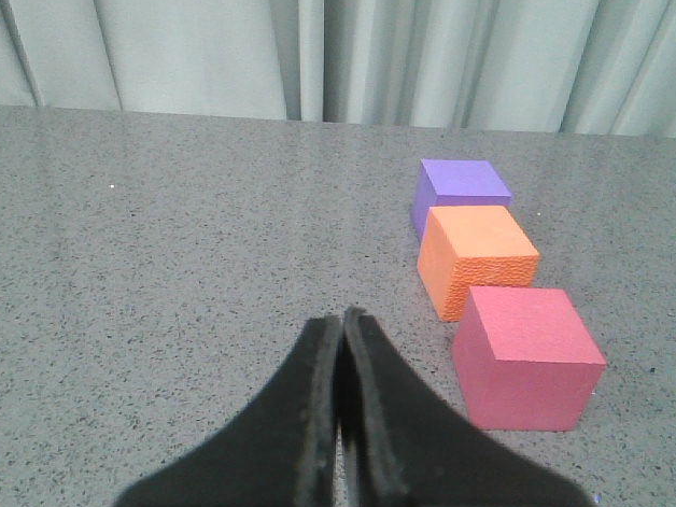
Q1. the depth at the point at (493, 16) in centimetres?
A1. Roughly 62.8 cm

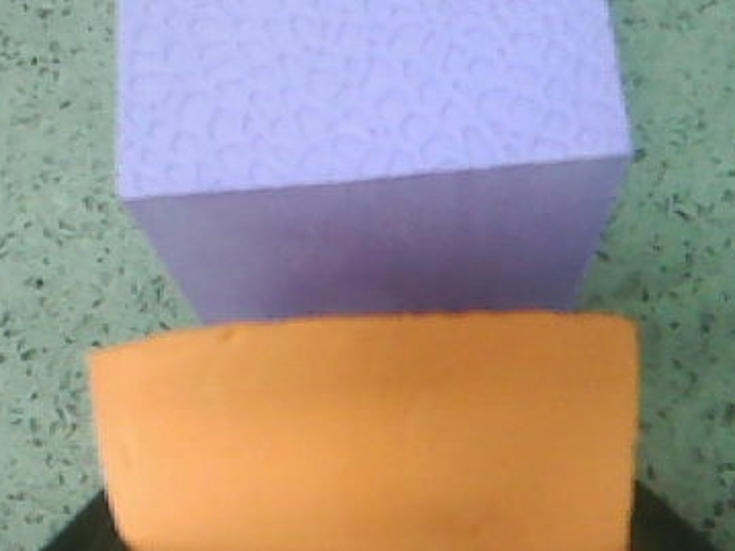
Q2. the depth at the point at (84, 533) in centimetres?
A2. Roughly 10.0 cm

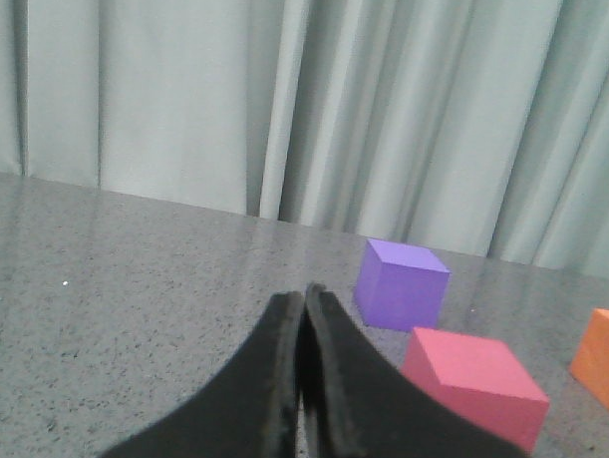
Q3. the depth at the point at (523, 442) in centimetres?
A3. Roughly 26.4 cm

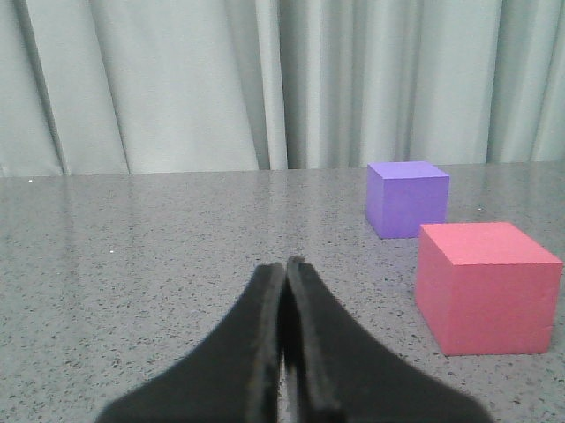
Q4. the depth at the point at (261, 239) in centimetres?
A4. Roughly 41.6 cm

